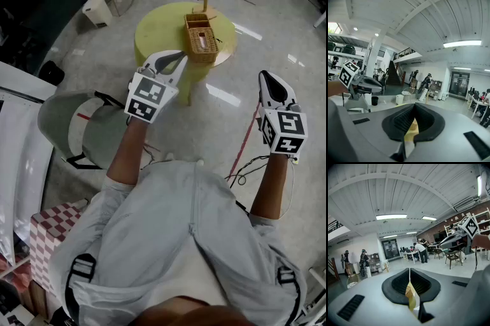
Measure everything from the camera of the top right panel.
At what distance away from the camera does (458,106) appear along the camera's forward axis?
2132 millimetres

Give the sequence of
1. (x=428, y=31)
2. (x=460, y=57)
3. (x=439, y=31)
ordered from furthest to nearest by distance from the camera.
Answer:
(x=460, y=57)
(x=428, y=31)
(x=439, y=31)

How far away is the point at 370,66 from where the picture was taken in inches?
56.77

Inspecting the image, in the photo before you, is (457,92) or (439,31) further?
(457,92)

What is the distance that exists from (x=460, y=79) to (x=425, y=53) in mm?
4228

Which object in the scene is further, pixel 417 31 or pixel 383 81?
pixel 383 81

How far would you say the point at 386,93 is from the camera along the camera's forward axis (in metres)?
2.350

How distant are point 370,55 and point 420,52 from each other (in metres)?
2.329

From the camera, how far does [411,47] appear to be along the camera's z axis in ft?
7.404

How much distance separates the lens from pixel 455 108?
2.024 meters

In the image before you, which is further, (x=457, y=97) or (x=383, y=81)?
(x=457, y=97)

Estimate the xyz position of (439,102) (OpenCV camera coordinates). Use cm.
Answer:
(180.7, 136.8, 269.5)

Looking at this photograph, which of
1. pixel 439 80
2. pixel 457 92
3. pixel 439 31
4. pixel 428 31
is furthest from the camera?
pixel 457 92

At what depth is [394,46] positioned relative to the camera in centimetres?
647.7

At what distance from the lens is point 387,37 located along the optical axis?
208.21 inches

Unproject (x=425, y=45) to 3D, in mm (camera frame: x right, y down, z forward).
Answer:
(783, -1775, 2140)

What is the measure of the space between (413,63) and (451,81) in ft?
14.198

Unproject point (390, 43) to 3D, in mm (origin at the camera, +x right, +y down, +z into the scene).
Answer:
(-2761, -5153, 6033)

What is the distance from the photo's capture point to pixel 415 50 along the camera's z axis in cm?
245.3

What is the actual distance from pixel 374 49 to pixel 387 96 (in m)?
1.818

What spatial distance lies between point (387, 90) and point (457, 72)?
609.0 centimetres

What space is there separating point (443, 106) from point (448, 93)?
161.4cm

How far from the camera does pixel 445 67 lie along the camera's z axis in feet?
9.506
